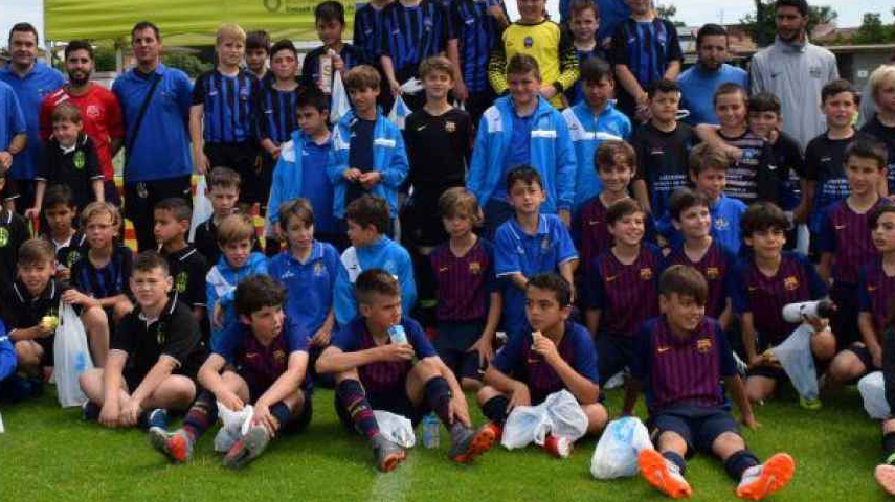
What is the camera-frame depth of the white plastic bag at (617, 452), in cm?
486.3
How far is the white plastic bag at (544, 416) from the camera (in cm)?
530.5
